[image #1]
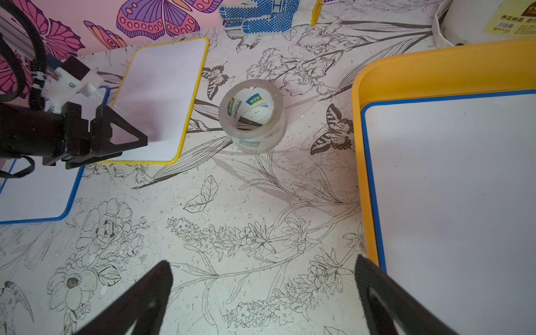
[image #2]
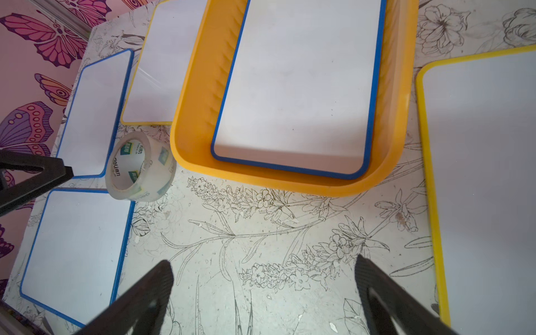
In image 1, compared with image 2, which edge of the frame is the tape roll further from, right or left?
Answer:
left
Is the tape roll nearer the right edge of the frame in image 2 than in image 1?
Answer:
no
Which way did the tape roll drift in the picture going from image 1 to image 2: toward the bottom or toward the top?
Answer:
toward the bottom
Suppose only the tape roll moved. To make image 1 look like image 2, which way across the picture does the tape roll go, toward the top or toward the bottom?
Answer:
toward the bottom
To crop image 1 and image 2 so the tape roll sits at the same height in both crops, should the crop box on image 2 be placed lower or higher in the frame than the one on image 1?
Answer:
lower
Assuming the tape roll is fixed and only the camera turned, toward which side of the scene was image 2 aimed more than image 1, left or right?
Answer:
right
